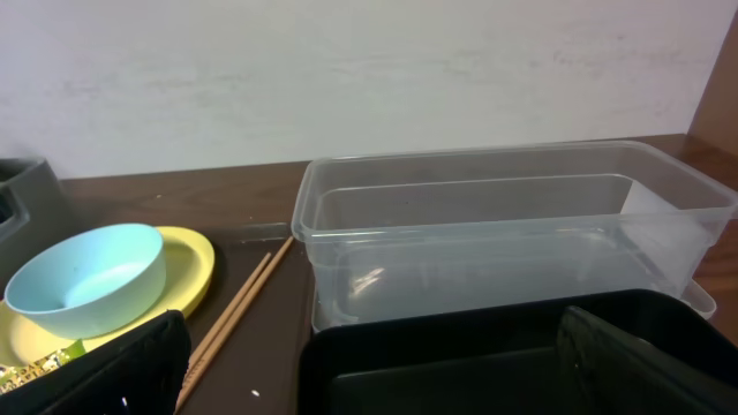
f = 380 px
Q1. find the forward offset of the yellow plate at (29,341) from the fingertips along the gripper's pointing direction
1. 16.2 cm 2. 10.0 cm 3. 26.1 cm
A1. 1.

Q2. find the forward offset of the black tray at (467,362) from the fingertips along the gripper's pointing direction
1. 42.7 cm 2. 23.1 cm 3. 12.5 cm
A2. 3.

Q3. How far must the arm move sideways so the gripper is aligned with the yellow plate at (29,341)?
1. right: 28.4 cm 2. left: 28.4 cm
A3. 2.

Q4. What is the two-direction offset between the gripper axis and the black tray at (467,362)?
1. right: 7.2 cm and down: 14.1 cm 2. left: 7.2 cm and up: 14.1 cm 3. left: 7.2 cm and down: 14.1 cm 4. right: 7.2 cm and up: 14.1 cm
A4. 1.

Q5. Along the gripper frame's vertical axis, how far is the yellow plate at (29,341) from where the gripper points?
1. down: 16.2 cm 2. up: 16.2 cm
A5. 1.

